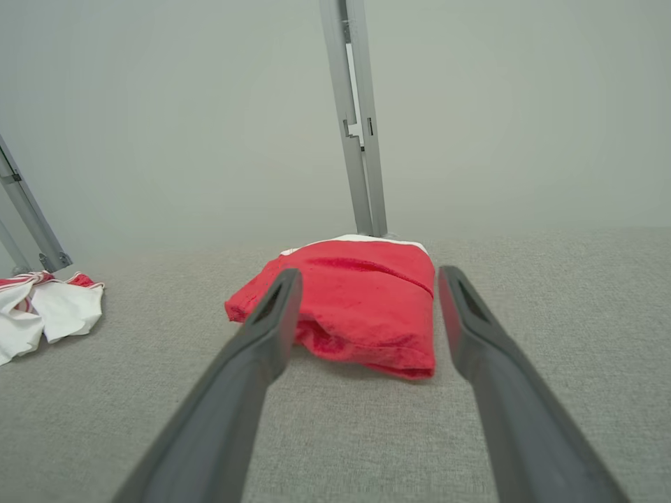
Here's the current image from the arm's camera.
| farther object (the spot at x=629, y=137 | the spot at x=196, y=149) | the spot at x=196, y=149 |
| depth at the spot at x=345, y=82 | 68.8 cm |
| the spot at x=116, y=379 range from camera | 31.8 cm |
